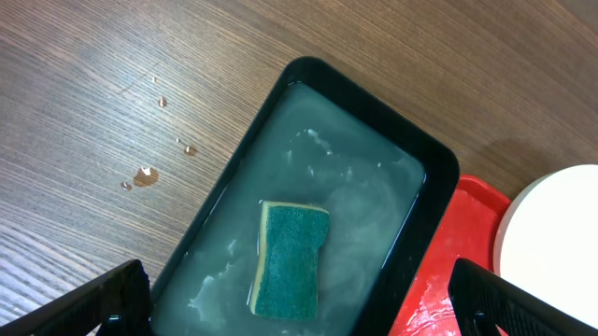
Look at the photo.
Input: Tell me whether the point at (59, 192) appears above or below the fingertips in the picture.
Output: above
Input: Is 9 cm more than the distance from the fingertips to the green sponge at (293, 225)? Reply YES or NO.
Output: NO
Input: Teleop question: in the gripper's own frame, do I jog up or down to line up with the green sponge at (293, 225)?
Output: down
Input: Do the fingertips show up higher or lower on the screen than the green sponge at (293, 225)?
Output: lower
